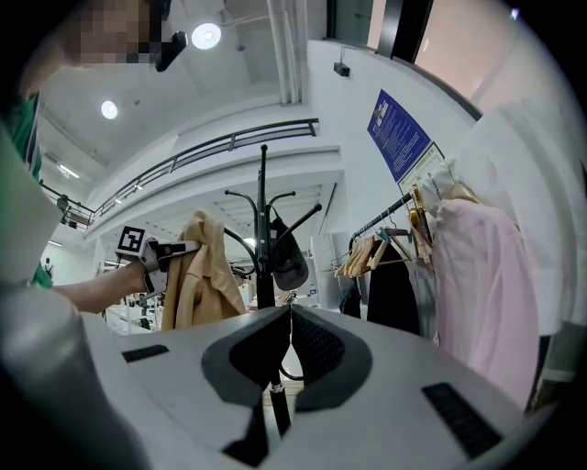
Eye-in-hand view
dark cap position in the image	(289,264)
